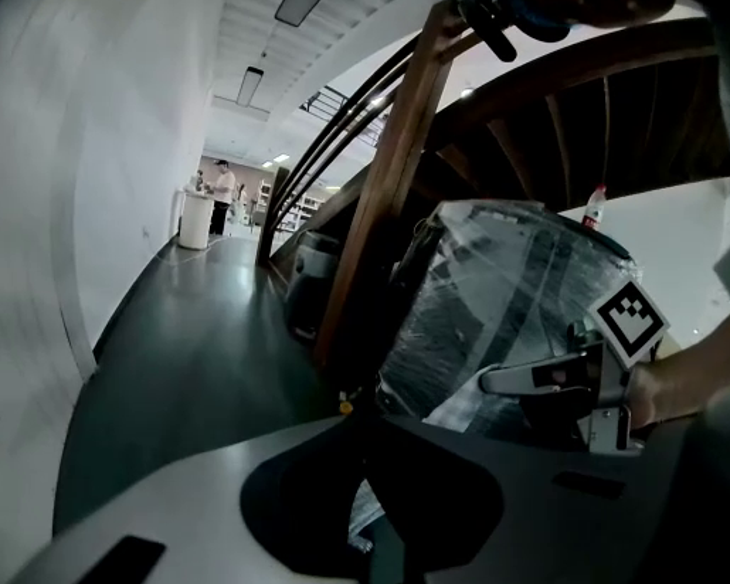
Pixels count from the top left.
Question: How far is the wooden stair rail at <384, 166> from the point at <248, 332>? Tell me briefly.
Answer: About 49.4in, straight-line.

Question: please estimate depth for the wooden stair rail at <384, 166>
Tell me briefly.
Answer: Maybe 35.5in.

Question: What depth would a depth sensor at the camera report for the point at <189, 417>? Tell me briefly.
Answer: Estimated at 24.1in.

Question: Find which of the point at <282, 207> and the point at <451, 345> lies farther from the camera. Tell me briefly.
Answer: the point at <282, 207>

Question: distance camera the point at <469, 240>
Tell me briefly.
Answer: 23.2in, roughly.

